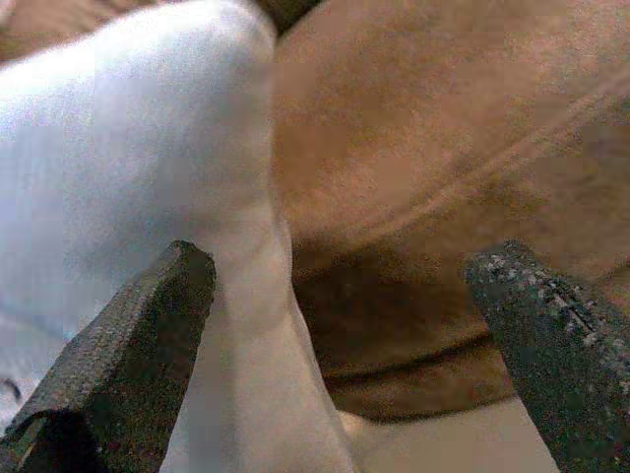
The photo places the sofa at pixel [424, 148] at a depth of 8.4 inches.
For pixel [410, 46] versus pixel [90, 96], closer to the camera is pixel [90, 96].
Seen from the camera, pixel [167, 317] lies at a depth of 2.9 inches.
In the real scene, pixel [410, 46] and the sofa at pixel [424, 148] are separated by 2.4 inches, point to point.
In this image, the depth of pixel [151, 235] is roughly 3.9 inches.
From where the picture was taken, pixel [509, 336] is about 3.4 inches away.
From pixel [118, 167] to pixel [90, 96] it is 0.6 inches.
